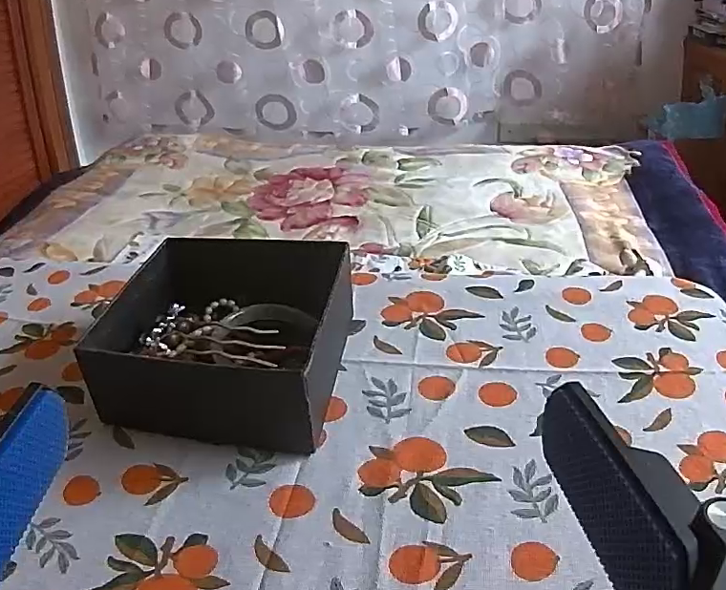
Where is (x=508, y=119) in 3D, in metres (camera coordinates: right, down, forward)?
(0.556, -0.642, 2.093)

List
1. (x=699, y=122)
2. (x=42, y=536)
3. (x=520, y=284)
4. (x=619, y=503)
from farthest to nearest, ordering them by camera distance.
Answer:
(x=699, y=122) → (x=520, y=284) → (x=42, y=536) → (x=619, y=503)

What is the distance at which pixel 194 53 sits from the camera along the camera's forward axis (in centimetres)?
204.7

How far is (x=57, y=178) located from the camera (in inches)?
52.08

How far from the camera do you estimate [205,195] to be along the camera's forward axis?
1265 mm

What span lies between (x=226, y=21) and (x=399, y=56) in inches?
25.93

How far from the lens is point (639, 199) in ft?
3.83

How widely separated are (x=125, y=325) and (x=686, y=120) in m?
1.80

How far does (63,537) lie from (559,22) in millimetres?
2135

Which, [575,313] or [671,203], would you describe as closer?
[575,313]

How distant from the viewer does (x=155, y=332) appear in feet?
1.10

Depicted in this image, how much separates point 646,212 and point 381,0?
4.214ft

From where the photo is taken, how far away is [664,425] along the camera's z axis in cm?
29.1

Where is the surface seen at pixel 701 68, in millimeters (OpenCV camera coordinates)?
(1238, -761, 1744)

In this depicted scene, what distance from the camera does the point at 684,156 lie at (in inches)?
63.99

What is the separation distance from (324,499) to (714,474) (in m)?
0.20

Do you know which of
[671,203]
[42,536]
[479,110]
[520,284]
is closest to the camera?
[42,536]

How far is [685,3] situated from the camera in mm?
1765

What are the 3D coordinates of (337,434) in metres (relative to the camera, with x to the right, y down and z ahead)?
(-0.012, 0.074, 0.306)

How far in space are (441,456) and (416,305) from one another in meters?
0.14

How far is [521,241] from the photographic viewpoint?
1028mm

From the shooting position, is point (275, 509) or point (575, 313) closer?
point (275, 509)

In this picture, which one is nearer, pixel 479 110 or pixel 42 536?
pixel 42 536
